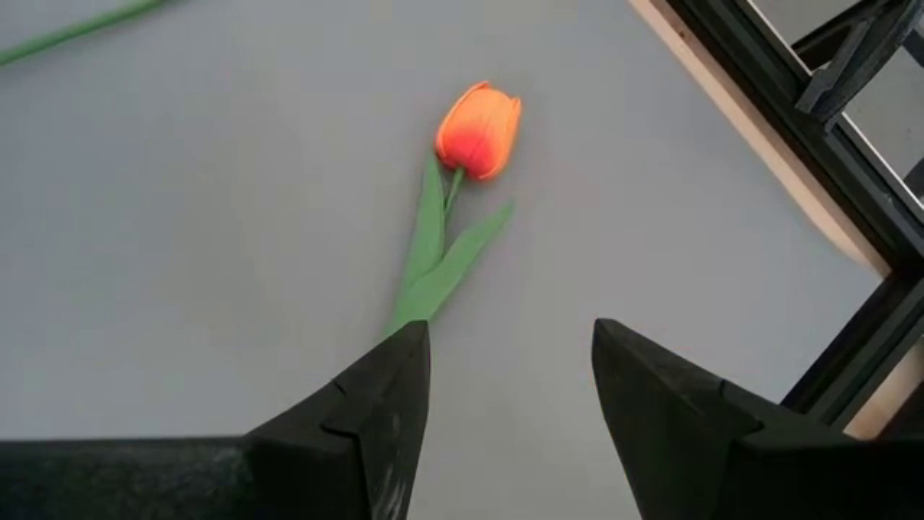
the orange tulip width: 3.3 centimetres.
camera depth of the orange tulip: 21.2 centimetres.
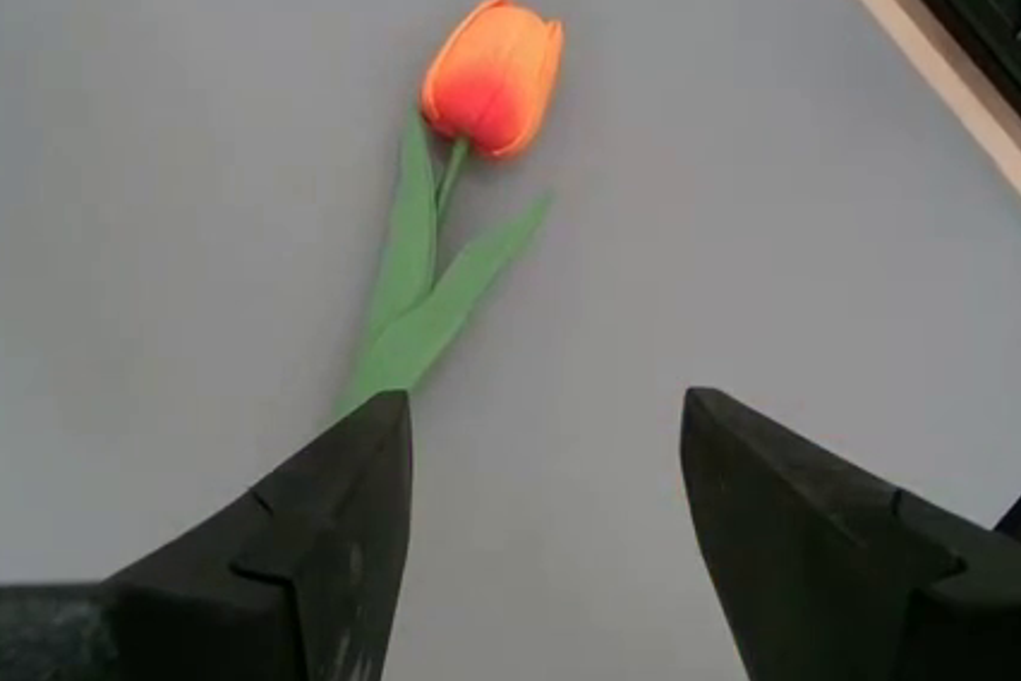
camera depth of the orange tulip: 21.2 centimetres.
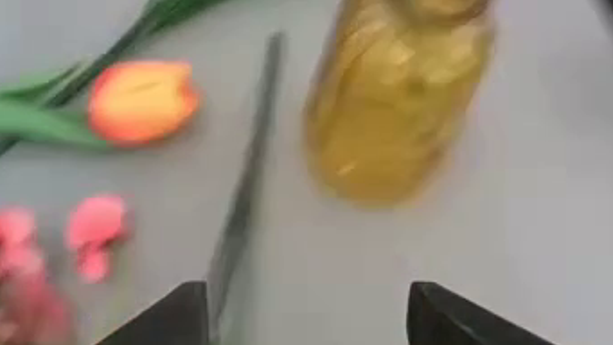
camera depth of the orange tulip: 25.2 centimetres.
